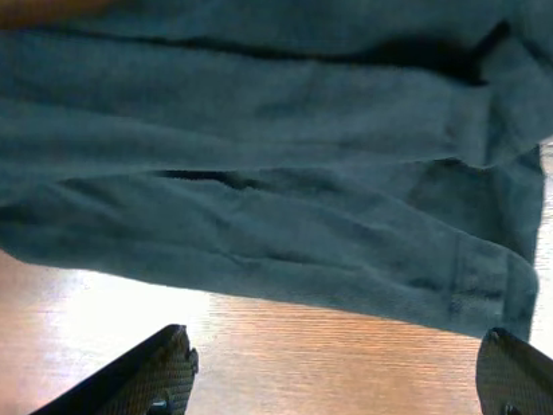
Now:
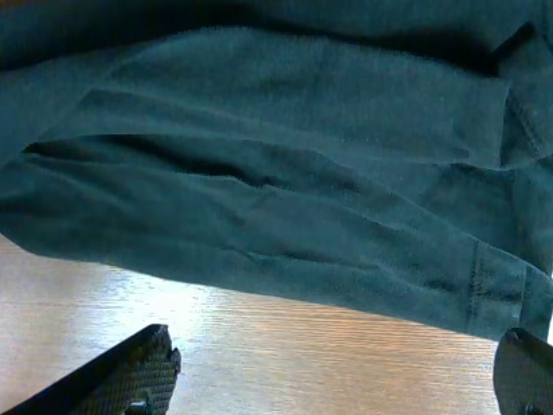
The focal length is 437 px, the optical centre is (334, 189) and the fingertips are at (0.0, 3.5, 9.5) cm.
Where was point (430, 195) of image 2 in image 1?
[415, 192]
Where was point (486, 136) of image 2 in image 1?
[470, 138]
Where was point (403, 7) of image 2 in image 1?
[378, 14]
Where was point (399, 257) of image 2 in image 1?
[382, 256]
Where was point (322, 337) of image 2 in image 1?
[309, 338]
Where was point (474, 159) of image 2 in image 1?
[460, 154]
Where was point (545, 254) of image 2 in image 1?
[527, 249]
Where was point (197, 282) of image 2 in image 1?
[184, 286]
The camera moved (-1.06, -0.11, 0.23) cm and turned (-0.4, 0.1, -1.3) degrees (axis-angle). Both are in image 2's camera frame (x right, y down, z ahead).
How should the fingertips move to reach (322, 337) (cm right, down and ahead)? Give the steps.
In image 1: (309, 338)
Lens distortion: small
Without the rotation = (309, 338) rotated by (0.4, -0.1, 1.3) degrees = (305, 334)
Disparity in x = 305 - 322 = -17 px
Pixels from centre = 305 - 334 = -29 px
Depth = (focal length * move right - pixels from centre * move ahead) / disparity = (437 * (-1.06) - (-29) * 0.23) / (-17) = (-463.22 - (-6.67)) / (-17) = -456.55 / (-17) = 26.9 cm
Right of the camera = (x - centre x) * depth / focal length = (322 - 334) * 26.9 / 437 = -0.7 cm
Down from the camera = (y - centre y) * depth / focal length = (337 - 189) * 26.9 / 437 = 9.1 cm
Offset = (right, down, depth) - fingertips = (-0.7, 9.1, 26.9) - (0.0, 3.5, 9.5) = (-0.7, 5.6, 17.4) cm
Between the fingers? no
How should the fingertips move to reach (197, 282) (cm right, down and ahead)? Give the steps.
In image 1: (184, 286)
Lens distortion: small
Without the rotation = (184, 286) rotated by (0.4, -0.1, 1.3) degrees = (181, 279)
Disparity in x = 181 - 197 = -16 px
Pixels from centre = 181 - 334 = -153 px
Depth = (focal length * move right - pixels from centre * move ahead) / disparity = (437 * (-1.06) - (-153) * 0.23) / (-16) = (-463.22 - (-35.19)) / (-16) = -428.03 / (-16) = 26.8 cm
Right of the camera = (x - centre x) * depth / focal length = (197 - 334) * 26.8 / 437 = -8.4 cm
Down from the camera = (y - centre y) * depth / focal length = (282 - 189) * 26.8 / 437 = 5.7 cm
Offset = (right, down, depth) - fingertips = (-8.4, 5.7, 26.8) - (0.0, 3.5, 9.5) = (-8.4, 2.2, 17.3) cm
Between the fingers? no
